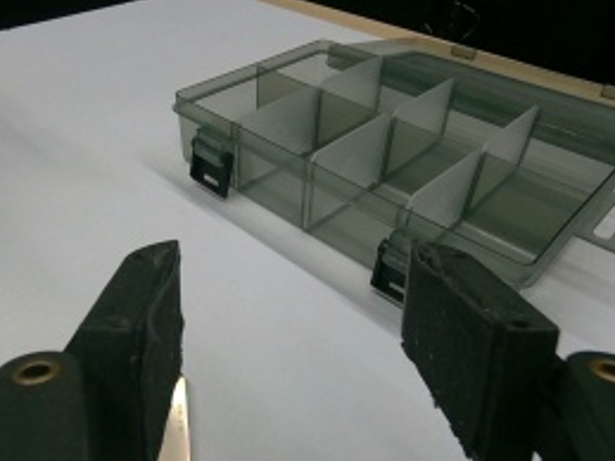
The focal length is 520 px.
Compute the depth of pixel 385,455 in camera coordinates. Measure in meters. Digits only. 0.168
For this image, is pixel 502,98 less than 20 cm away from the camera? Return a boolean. false
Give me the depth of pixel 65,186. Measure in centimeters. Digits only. 27.1
